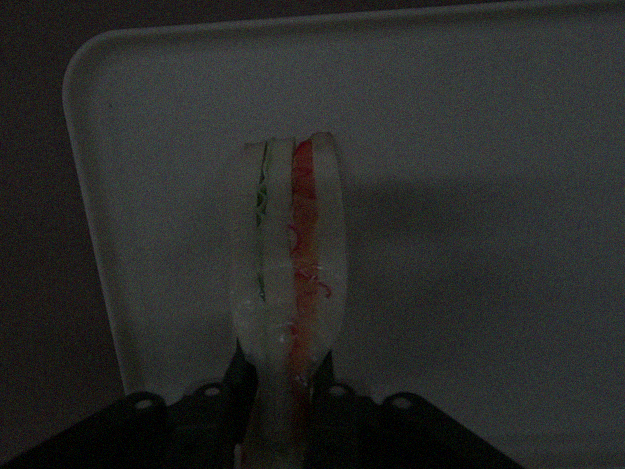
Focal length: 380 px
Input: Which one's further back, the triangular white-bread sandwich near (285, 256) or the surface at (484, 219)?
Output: surface at (484, 219)
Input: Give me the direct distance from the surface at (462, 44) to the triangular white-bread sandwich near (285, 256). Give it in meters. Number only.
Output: 0.139
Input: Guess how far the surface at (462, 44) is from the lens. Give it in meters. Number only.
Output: 0.186
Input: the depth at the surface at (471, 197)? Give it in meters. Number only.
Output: 0.205
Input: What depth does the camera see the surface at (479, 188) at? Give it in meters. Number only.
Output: 0.203
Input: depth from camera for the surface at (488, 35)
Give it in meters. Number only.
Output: 0.185
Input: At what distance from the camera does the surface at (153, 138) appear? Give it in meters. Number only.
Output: 0.199
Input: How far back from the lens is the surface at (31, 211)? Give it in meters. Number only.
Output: 0.212
